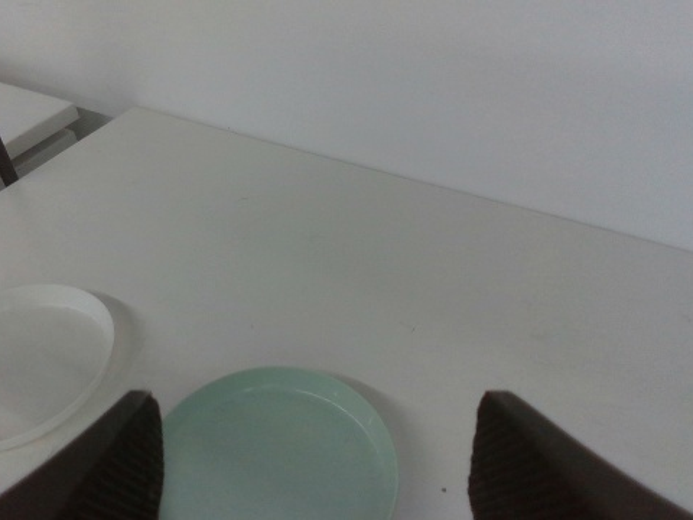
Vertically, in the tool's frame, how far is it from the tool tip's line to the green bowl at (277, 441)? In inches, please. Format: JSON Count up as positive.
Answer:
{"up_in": -9.1}
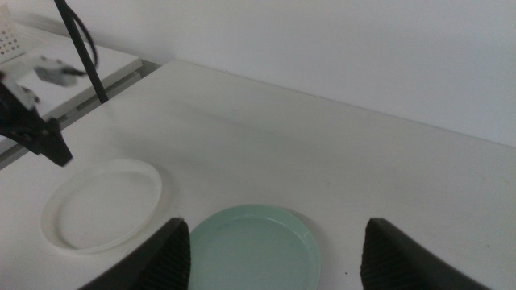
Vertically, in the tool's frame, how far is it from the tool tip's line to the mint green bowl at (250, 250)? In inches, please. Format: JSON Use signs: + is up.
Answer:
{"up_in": -9.2}
